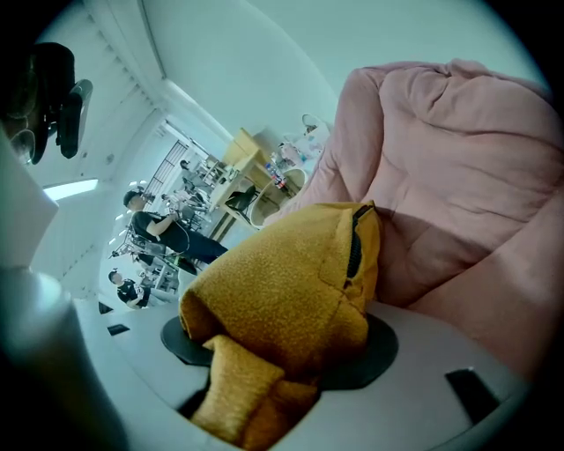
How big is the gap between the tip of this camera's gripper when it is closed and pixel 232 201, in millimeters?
1688

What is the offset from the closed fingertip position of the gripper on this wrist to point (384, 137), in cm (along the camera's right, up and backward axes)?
(26.6, 28.1, -14.2)

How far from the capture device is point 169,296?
1.926 m

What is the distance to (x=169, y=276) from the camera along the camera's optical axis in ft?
10.154

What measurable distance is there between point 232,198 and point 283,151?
937 millimetres

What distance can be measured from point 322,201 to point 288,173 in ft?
2.764

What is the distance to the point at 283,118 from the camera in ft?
3.118

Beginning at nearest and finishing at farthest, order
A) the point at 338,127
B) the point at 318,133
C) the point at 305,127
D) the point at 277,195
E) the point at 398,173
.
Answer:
the point at 398,173
the point at 338,127
the point at 318,133
the point at 305,127
the point at 277,195

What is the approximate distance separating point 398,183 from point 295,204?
0.362m

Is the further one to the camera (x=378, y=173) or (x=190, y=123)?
(x=190, y=123)

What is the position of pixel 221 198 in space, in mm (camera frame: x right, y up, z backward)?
(-582, 288, -1219)

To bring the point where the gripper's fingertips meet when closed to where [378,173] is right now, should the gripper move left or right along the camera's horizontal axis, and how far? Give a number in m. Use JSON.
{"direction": "right", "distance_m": 0.287}

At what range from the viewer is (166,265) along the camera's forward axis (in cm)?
305.3

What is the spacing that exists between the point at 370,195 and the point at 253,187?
1552mm

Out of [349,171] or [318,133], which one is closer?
[349,171]

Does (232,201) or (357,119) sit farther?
(232,201)

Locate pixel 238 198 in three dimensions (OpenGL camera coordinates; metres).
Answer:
(-0.569, 0.390, -1.691)

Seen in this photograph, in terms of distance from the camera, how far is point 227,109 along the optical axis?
1149mm

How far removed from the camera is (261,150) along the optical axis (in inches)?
48.08

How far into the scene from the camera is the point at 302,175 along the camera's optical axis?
1.070 m

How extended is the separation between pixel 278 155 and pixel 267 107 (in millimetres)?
456

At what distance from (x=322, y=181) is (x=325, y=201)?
0.069 metres

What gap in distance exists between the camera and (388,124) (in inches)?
8.36

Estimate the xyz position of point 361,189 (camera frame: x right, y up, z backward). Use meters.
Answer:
(0.261, 0.126, -0.390)

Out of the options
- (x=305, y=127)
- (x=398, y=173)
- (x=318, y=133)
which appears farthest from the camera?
(x=305, y=127)

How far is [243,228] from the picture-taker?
225.0 centimetres
